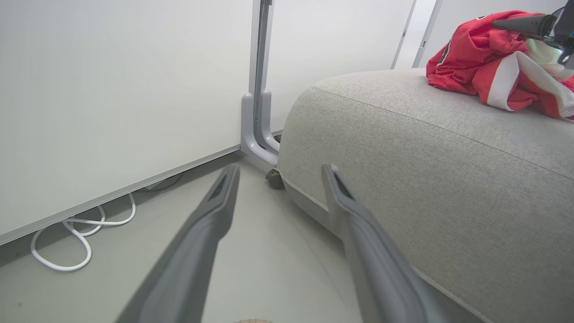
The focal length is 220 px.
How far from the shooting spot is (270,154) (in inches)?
27.81

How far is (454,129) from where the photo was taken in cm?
28.7

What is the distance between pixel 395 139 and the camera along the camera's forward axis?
320 millimetres

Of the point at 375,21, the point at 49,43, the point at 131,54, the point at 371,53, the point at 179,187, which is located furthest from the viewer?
the point at 371,53

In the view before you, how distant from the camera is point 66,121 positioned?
0.35 m

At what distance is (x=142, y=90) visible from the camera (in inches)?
16.79

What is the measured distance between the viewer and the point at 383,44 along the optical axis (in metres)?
1.16

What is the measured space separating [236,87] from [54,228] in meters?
0.53

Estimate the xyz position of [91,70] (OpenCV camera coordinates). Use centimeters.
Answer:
(-32.7, -14.1, 35.2)

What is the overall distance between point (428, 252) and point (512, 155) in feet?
0.56

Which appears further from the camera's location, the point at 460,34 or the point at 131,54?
the point at 131,54

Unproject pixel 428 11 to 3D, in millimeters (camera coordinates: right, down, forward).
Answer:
(753, -761, 1132)

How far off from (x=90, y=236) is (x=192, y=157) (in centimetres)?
27.4

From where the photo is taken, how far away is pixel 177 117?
508mm

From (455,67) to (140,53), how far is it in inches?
22.01

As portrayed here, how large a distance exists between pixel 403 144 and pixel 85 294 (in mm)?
583

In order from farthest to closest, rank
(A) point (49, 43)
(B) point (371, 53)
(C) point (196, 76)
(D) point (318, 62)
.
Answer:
(B) point (371, 53)
(D) point (318, 62)
(C) point (196, 76)
(A) point (49, 43)

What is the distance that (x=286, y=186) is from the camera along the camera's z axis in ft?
1.74

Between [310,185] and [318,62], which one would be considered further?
[318,62]

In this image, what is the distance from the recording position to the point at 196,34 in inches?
18.10

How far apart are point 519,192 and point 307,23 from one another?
684mm

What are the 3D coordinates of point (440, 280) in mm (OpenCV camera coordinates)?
(228, 187, 316)

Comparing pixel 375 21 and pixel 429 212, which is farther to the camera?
pixel 375 21
